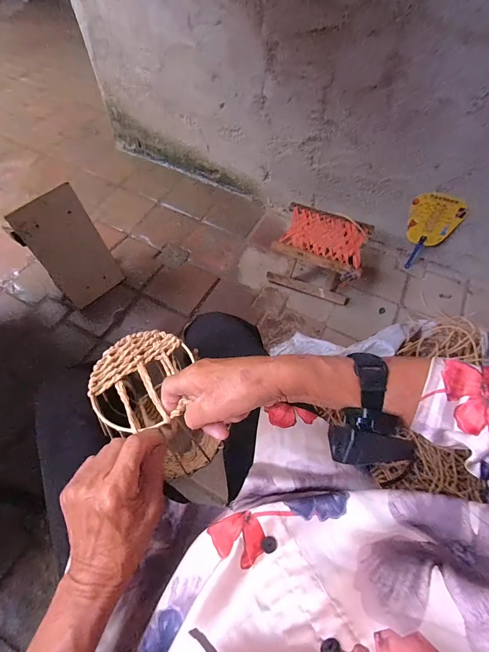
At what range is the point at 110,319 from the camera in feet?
3.481

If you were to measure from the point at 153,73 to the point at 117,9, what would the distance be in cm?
18.5

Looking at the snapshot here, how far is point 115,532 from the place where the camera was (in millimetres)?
264

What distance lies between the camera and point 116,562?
262mm

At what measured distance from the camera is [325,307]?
1.137 meters

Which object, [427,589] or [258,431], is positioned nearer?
[427,589]

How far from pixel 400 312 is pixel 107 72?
4.723 ft

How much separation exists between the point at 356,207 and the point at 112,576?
4.347 ft

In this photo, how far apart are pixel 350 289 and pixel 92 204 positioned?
3.593 feet

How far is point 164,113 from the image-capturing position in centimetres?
128.0

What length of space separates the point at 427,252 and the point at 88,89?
6.444 feet

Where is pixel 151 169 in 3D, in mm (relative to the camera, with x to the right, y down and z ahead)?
(-428, -722, 1475)

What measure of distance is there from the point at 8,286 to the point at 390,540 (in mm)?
1280

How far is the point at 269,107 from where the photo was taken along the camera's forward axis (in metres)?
1.065

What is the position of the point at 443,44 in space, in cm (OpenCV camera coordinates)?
(46.9, -66.5, 75.4)

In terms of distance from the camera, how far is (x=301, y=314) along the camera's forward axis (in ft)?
3.667

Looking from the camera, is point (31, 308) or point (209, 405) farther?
point (31, 308)

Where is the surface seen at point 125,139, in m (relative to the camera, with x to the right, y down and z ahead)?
(-0.546, -0.855, 1.467)

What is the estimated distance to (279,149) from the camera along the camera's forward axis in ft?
3.841

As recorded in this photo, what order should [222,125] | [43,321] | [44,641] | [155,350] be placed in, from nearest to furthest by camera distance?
[44,641] → [155,350] → [43,321] → [222,125]

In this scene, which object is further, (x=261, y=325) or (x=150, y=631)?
(x=261, y=325)

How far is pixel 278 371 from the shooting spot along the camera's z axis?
274 mm

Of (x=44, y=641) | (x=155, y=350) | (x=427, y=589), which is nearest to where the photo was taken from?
(x=427, y=589)
